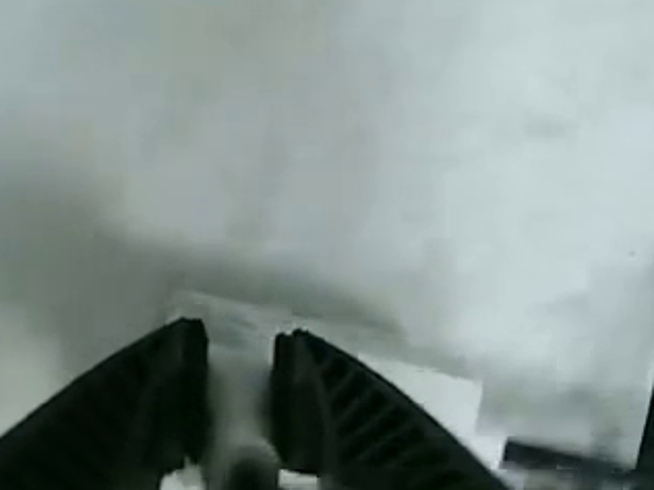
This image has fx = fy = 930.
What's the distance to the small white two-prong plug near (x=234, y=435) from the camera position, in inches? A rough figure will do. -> Approximately 5 inches.
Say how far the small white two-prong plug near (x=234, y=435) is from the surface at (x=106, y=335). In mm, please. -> The distance is about 37 millimetres.
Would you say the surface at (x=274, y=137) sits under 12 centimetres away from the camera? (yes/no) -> No
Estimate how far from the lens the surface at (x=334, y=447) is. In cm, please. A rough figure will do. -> 11 centimetres from the camera.
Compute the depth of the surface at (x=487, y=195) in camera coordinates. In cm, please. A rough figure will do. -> It's 17 centimetres away.
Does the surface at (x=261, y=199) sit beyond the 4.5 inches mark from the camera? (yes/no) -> Yes
